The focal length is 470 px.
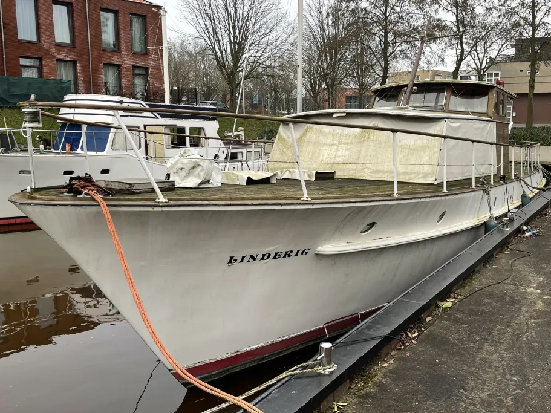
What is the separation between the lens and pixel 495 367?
13.1 feet

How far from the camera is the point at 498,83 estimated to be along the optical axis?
9.59 metres

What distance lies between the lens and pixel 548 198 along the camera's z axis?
37.8ft

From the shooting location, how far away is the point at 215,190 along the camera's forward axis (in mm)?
5253

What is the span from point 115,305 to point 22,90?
22.9 meters

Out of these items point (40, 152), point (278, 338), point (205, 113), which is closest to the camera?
point (205, 113)

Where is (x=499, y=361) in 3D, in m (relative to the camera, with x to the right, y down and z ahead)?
(1.96, 1.35, 4.07)

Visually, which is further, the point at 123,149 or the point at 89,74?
the point at 89,74

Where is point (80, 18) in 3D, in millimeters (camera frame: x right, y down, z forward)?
(-10668, -10350, 26410)

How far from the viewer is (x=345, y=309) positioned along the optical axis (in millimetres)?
5646

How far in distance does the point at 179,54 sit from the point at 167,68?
122 ft

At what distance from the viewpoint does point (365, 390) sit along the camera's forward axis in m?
3.73

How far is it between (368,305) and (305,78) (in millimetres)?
25529

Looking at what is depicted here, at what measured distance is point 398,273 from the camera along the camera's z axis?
6.14 meters

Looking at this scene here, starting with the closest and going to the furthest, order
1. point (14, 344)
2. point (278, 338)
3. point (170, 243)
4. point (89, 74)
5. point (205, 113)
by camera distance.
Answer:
point (205, 113) → point (170, 243) → point (278, 338) → point (14, 344) → point (89, 74)

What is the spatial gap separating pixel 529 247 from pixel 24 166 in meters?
13.4

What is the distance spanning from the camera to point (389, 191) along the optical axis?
5836 millimetres

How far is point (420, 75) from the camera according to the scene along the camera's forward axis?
2803 cm

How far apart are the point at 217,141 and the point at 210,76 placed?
35.6 meters

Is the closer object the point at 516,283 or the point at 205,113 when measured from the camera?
the point at 205,113

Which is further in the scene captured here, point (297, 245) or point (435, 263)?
point (435, 263)

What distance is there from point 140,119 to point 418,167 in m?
10.3

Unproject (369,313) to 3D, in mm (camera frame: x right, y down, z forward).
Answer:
(1204, 1369, 6042)
